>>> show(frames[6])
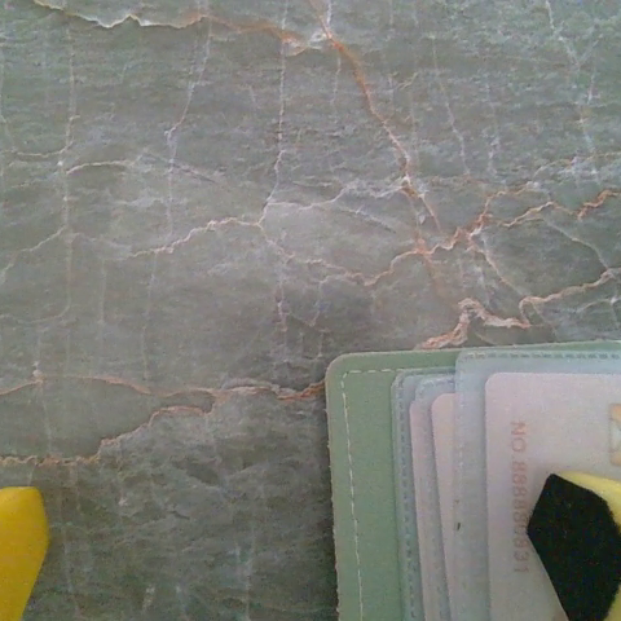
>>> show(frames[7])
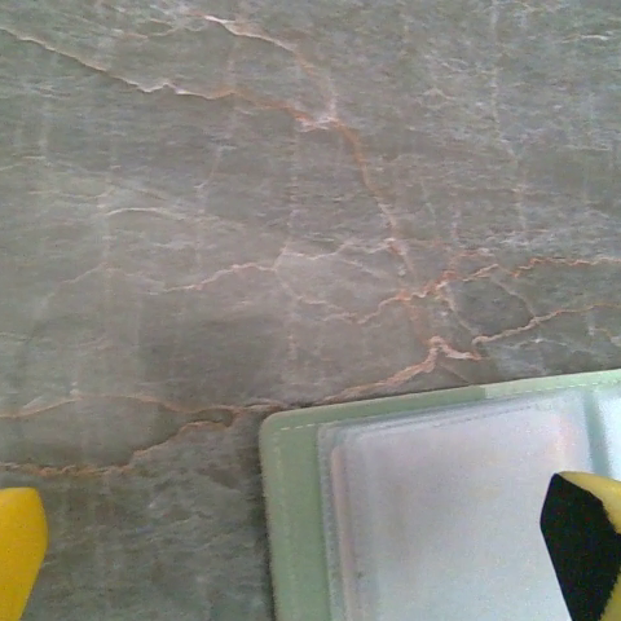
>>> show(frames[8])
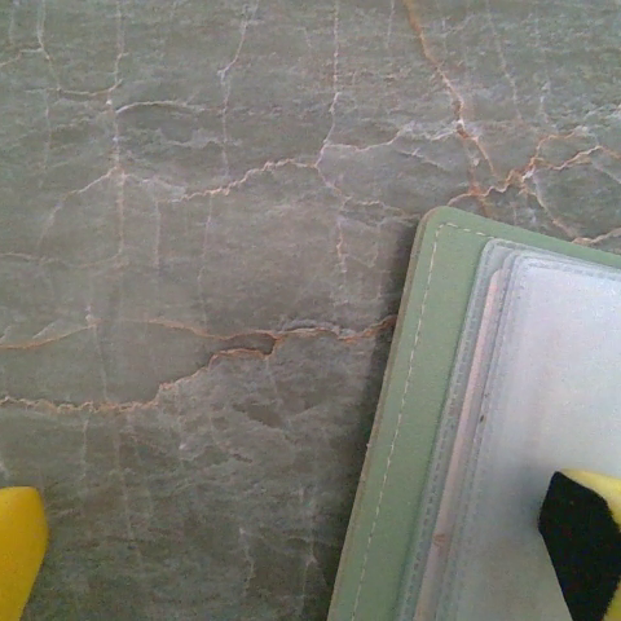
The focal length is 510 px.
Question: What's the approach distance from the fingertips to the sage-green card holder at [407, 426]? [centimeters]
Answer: 1.2

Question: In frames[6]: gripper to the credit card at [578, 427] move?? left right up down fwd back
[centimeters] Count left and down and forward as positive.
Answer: [-5.3, -1.1, 0.7]

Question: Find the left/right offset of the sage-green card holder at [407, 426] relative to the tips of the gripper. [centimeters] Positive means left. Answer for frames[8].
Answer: -2.2

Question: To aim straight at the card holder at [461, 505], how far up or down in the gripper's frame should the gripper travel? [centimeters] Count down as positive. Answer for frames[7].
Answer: 2.7

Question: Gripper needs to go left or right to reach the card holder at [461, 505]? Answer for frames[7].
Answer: right

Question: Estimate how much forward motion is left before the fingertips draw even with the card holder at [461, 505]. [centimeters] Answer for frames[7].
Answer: 2.5

